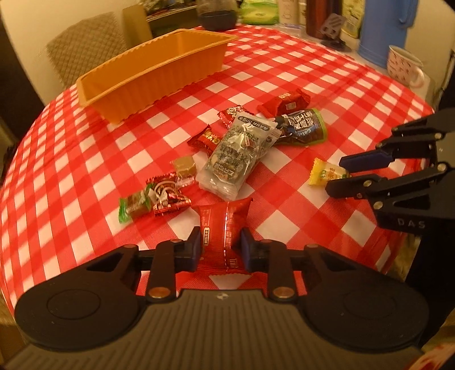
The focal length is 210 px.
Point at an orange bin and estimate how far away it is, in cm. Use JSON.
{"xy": [153, 70], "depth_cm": 26.4}
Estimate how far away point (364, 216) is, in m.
0.167
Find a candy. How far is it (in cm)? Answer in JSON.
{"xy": [304, 127], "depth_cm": 22.1}
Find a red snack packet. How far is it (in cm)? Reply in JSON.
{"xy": [223, 221], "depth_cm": 14.6}
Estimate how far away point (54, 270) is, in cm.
16.8
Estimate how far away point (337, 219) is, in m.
0.171
